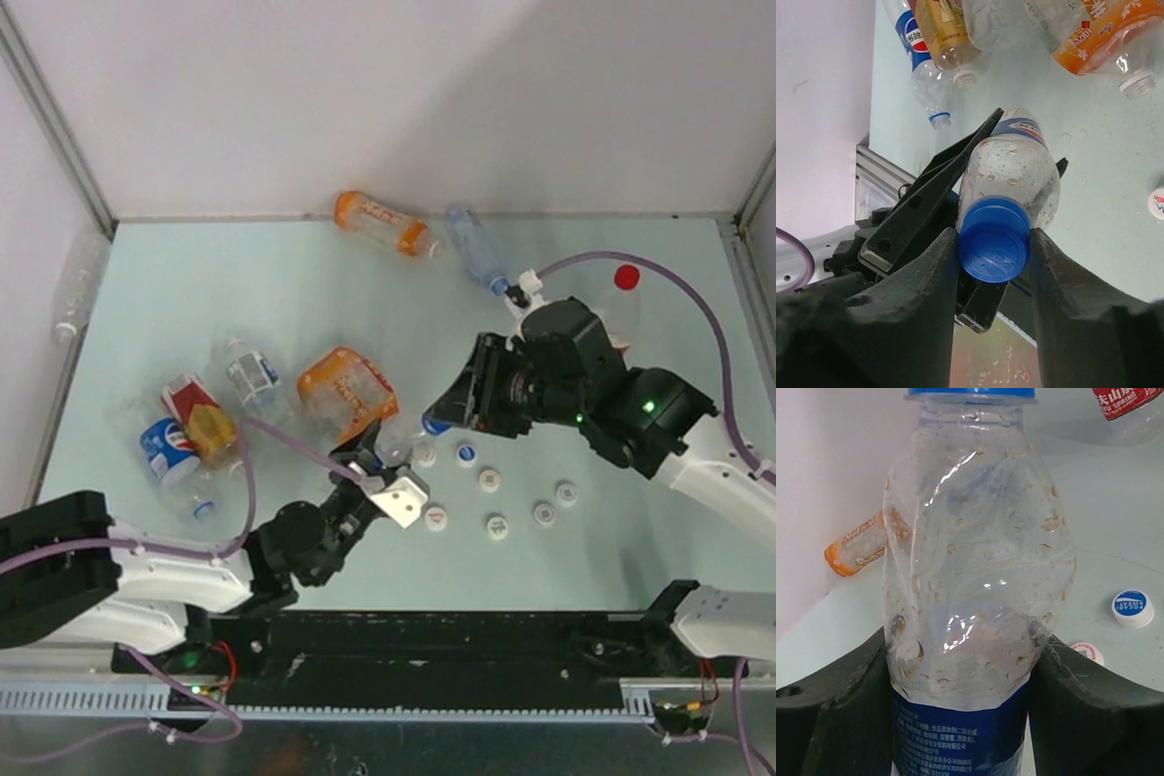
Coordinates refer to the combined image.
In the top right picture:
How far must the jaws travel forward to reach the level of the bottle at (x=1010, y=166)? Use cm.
3.9
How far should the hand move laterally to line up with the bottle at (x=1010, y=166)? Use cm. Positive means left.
-0.8
